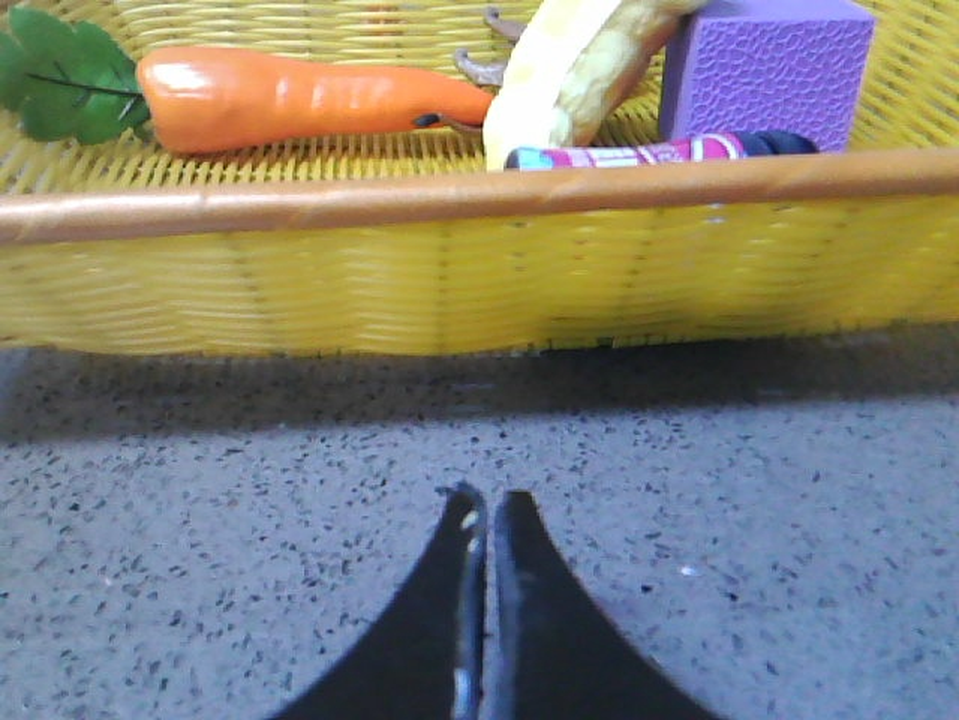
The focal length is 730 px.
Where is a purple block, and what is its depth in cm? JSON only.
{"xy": [764, 68], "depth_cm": 26.5}
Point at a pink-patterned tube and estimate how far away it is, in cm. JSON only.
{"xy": [660, 150], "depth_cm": 20.0}
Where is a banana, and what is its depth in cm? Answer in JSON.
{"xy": [577, 68], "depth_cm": 27.3}
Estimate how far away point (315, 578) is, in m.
0.154
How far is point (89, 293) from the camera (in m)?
0.160
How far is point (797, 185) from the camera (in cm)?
14.6
